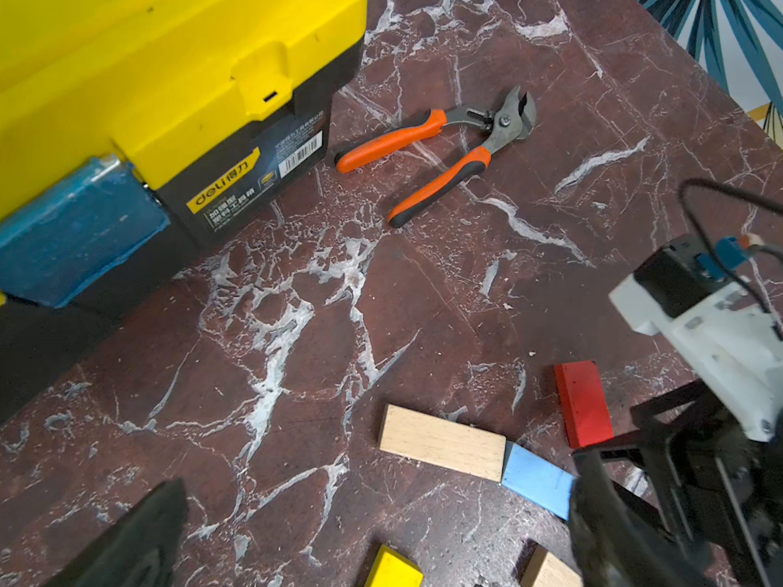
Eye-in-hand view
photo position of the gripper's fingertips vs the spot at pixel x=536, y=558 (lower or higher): Higher.
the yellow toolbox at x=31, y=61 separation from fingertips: 173 millimetres.
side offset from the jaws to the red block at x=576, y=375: Right by 158 millimetres.
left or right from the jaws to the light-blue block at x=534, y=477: Right.
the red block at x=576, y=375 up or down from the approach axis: Down.
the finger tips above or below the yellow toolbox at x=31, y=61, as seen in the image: Below.
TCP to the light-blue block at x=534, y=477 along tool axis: 128 millimetres.
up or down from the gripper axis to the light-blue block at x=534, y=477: Down.
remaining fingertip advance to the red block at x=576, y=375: 179 millimetres.
